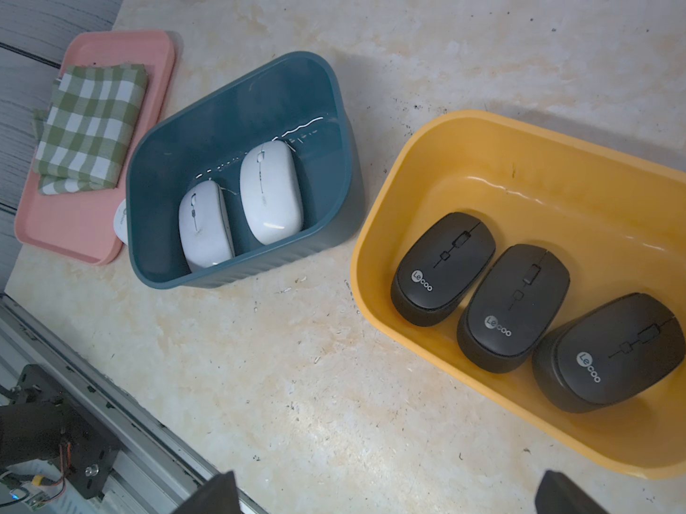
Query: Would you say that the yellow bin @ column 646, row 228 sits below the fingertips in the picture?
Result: no
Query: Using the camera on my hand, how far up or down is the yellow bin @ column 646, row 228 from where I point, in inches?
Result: 1.0 inches up
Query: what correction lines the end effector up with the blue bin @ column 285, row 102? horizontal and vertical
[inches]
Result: 4.3 inches left; 4.2 inches up
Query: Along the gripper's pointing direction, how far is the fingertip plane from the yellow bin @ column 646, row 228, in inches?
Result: 6.5 inches
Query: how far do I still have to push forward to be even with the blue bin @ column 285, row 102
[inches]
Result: 11.8 inches
